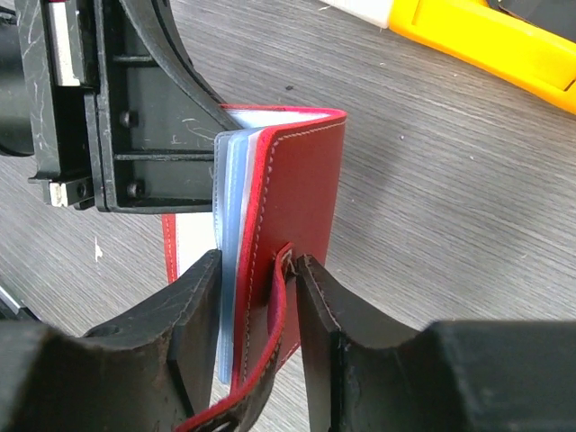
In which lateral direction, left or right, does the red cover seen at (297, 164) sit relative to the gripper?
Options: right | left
right
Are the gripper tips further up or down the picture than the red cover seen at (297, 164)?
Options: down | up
down
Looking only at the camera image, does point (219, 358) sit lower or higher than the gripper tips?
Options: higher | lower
lower
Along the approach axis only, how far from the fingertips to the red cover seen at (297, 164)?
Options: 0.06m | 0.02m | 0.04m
0.02m
